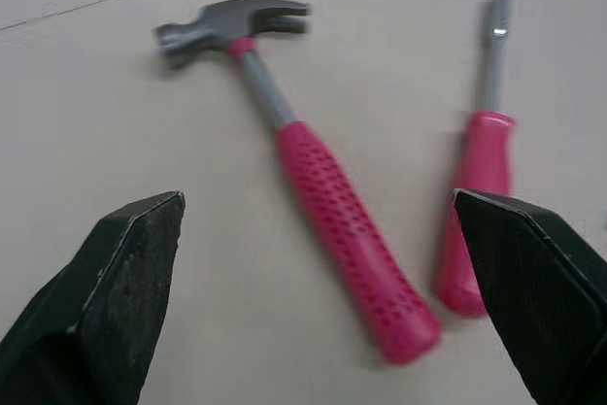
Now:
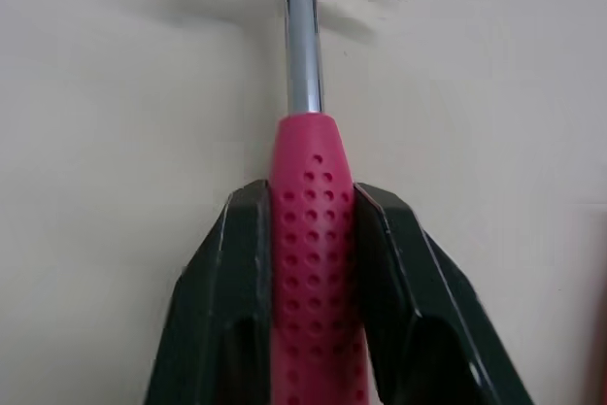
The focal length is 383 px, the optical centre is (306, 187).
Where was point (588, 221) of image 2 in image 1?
[445, 142]
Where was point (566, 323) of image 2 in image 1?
[436, 209]
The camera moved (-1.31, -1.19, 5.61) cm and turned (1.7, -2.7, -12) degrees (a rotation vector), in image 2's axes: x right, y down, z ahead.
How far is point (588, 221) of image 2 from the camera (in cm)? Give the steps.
Match in image 1: (445, 142)
Lens distortion: small
With the camera's turn undone = (445, 142) rotated by (-1.7, 2.7, 12) degrees = (471, 185)
Shift in x = 471 − 588 = -117 px
Pixels from centre = 471 − 306 = 165 px
Depth = (focal length × move right − pixels from centre × move ahead) ÷ shift = (383 × (-1.31) − 165 × 5.61) ÷ (-117) = (-501.73 − 925.65) ÷ (-117) = -1427.38 ÷ (-117) = 12.2 cm
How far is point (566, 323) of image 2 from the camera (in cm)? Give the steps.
Match in image 1: (436, 209)
Lens distortion: small
With the camera's turn undone = (436, 209) rotated by (-1.7, 2.7, 12) degrees = (448, 250)
Shift in x = 448 − 566 = -118 px
Pixels from centre = 448 − 306 = 142 px
Depth = (focal length × move right − pixels from centre × move ahead) ÷ shift = (383 × (-1.31) − 142 × 5.61) ÷ (-118) = (-501.73 − 796.62) ÷ (-118) = -1298.35 ÷ (-118) = 11.0 cm
